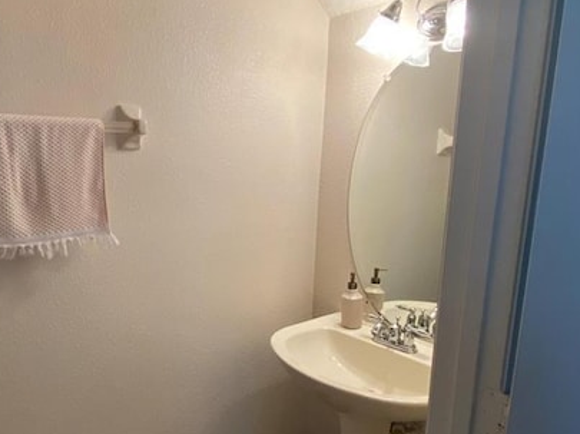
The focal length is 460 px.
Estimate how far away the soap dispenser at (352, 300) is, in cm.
161.3
